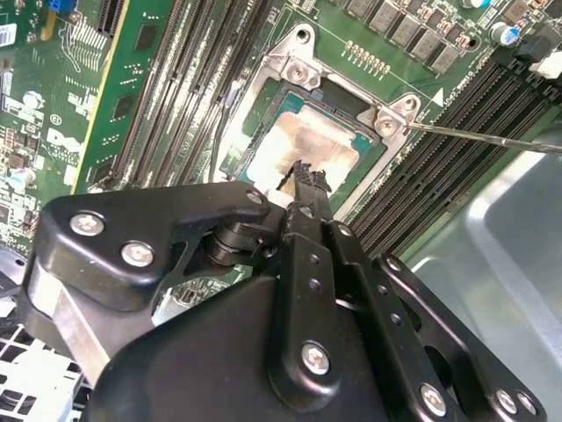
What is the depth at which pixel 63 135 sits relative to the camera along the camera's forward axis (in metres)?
0.167

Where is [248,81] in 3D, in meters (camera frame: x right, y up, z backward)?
(-0.013, 0.055, -0.150)

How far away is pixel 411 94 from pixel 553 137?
7.1 centimetres

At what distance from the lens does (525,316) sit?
13.7 centimetres

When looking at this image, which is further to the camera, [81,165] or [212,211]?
[81,165]

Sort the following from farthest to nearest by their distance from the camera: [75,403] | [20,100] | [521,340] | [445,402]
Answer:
[75,403], [20,100], [521,340], [445,402]

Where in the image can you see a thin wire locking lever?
(492, 137)

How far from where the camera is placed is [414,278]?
117 mm

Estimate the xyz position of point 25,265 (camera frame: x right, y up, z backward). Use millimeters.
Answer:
(-175, -38, -238)

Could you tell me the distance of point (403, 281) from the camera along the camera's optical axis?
11.0 cm

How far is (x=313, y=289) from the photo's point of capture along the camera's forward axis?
0.264ft

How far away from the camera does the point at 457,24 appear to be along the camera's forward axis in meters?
0.136

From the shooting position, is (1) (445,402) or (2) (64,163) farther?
(2) (64,163)

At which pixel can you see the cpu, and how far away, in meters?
[307,141], 0.159 meters

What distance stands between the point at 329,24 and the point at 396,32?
2.6cm

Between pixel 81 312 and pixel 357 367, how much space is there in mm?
56

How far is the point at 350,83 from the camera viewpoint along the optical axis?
14.9 centimetres

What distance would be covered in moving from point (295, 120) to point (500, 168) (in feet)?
0.350

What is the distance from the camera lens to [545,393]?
4.71 inches
